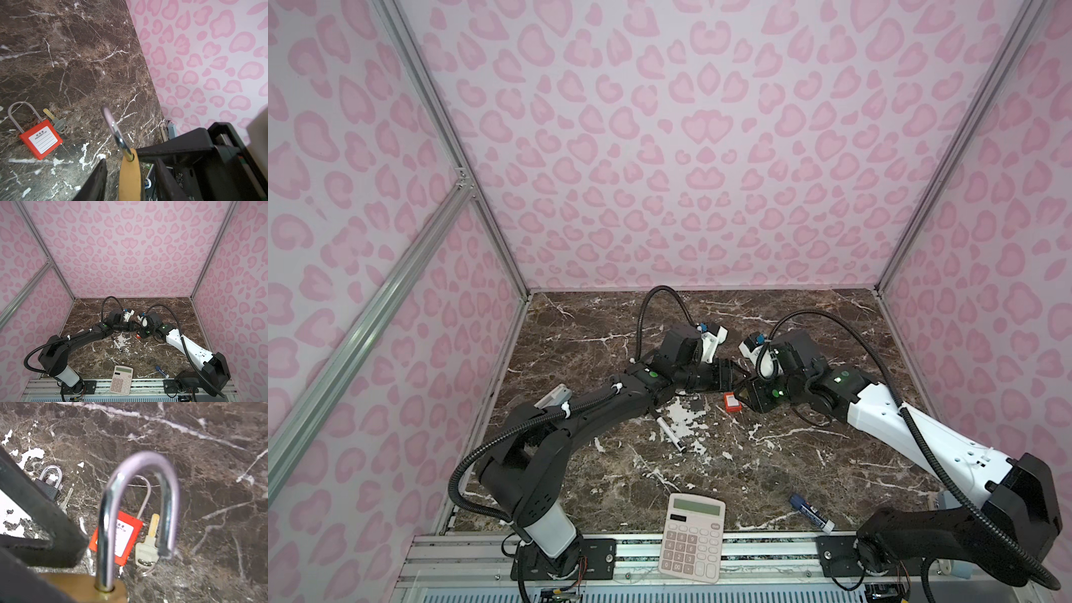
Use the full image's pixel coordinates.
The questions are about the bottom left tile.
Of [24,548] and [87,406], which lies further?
[87,406]

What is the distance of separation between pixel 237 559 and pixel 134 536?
0.10m

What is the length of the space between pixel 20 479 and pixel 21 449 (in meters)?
0.22

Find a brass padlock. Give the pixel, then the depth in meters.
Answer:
(108,601), 0.080 meters

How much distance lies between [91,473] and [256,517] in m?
0.16

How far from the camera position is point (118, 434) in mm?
283

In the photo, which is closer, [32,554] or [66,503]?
[32,554]

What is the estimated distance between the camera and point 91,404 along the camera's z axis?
288 millimetres

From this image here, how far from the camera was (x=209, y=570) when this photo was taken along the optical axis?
0.26m

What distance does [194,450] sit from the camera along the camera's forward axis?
0.28 metres

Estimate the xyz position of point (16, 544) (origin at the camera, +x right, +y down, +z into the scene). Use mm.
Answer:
(-49, 17, 93)

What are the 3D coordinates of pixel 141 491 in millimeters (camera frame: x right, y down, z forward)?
(5, -11, 273)

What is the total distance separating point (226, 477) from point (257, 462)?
0.03 m

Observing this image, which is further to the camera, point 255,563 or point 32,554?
point 255,563

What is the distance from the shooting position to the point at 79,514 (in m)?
0.26

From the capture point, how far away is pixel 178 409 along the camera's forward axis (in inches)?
11.49

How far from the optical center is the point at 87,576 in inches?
3.50

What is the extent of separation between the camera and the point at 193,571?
0.858 feet
